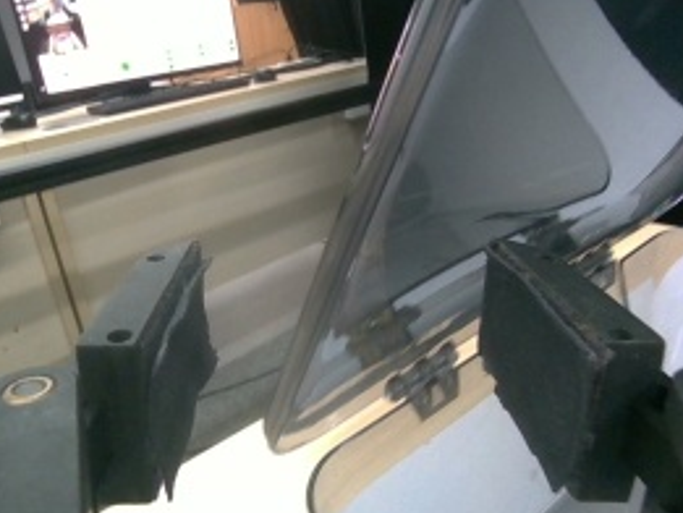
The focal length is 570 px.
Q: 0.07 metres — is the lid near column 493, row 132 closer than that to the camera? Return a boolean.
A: False
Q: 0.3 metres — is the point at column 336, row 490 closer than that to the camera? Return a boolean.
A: True
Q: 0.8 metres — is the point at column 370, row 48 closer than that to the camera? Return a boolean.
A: False
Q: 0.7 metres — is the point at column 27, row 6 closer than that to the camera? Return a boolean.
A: False
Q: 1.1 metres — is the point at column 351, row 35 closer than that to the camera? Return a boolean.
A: False
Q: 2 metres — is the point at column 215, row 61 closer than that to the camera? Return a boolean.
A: True
